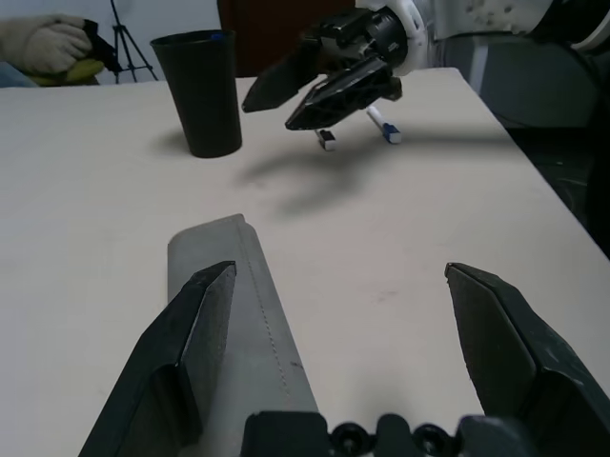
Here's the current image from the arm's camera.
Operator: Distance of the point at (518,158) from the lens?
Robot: Approximately 34.5cm
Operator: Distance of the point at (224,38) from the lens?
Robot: Approximately 34.6cm
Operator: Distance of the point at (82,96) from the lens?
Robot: Approximately 68.3cm
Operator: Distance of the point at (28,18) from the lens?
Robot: Approximately 137.8cm
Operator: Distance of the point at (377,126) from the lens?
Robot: Approximately 44.1cm
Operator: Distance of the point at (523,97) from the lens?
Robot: Approximately 177.0cm
